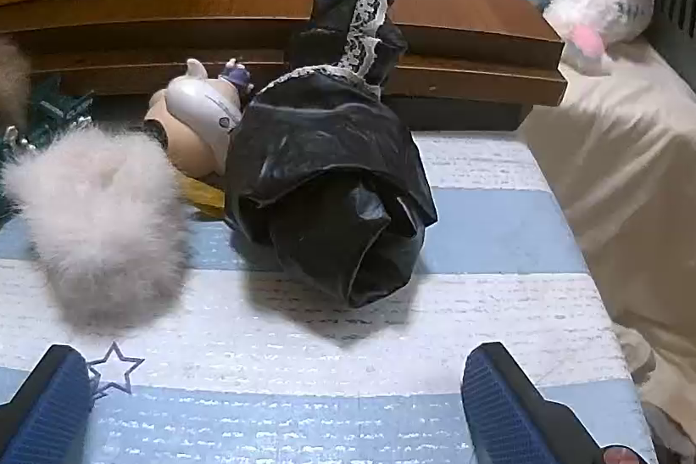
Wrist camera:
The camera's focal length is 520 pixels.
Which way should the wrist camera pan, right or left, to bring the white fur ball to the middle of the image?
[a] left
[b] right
[a]
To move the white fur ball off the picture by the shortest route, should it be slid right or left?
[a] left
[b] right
[a]
